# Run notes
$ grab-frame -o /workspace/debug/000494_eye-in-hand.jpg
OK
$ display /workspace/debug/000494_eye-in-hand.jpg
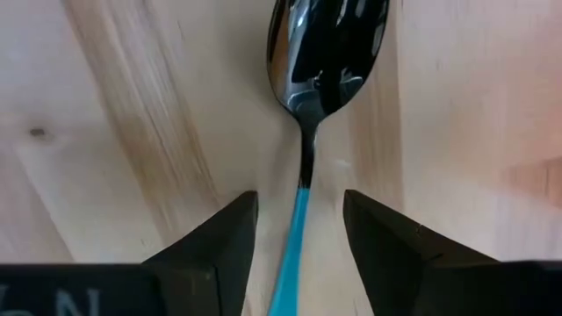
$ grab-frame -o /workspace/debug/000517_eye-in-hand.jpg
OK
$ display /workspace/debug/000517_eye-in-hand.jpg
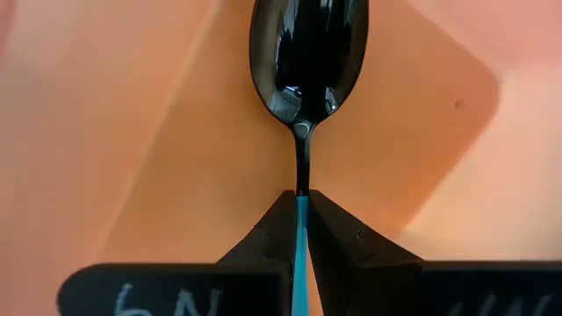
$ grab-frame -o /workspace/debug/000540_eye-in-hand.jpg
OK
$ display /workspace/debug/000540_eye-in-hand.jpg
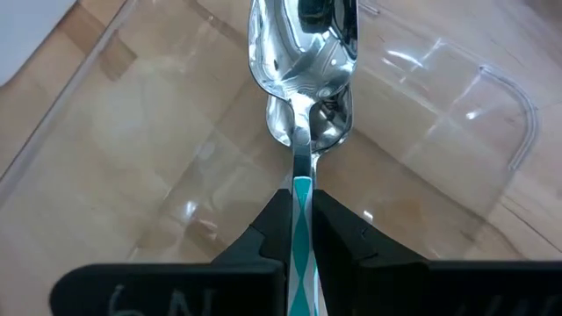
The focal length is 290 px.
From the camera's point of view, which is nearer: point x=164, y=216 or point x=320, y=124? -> Point x=320, y=124.
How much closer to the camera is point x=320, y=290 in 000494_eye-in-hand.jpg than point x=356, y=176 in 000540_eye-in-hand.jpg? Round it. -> 0.03 m.
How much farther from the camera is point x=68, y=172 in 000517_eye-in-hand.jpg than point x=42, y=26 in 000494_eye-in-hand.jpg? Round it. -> 0.02 m.
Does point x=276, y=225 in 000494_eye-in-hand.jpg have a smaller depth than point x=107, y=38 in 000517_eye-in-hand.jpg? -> Nope.
